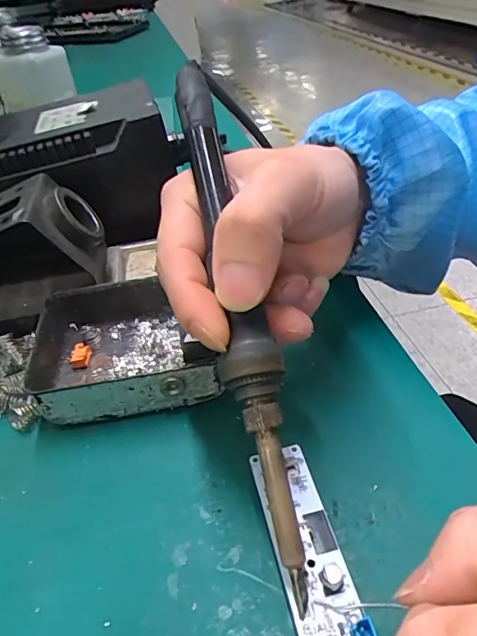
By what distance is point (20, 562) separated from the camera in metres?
0.18

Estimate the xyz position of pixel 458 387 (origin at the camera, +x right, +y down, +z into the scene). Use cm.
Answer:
(53.9, 17.0, 117.4)

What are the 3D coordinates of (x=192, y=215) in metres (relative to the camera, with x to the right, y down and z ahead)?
(-0.018, -0.039, 0.182)

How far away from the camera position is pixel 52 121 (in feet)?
1.11

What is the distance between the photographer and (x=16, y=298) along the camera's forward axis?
0.32 m

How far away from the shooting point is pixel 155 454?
21.3cm

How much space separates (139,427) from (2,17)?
0.47 m

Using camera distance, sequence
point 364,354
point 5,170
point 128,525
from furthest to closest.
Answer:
point 5,170, point 364,354, point 128,525

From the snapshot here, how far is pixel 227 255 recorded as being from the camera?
157mm

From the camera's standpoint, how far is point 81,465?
0.21 meters

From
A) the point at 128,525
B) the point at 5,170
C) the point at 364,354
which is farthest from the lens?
the point at 5,170

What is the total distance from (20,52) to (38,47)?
16 millimetres

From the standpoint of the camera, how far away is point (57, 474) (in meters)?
0.21

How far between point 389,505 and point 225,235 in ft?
0.39

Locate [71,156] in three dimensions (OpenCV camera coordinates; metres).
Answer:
(-0.107, -0.104, 0.308)

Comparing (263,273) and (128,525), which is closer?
(263,273)

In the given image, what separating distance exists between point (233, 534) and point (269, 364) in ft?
0.23

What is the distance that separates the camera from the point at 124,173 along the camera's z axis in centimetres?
32.3

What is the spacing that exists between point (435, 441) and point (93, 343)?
185 millimetres

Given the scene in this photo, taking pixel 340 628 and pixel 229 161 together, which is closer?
pixel 340 628

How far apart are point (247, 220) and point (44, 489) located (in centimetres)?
14.5

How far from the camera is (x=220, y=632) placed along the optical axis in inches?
6.12

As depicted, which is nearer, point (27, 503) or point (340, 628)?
point (340, 628)
